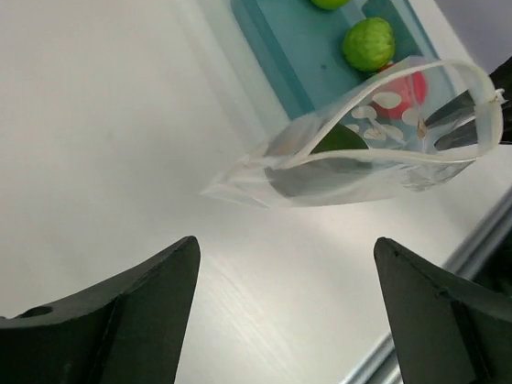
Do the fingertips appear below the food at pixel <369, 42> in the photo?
yes

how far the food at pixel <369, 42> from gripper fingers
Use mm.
approx 427 mm

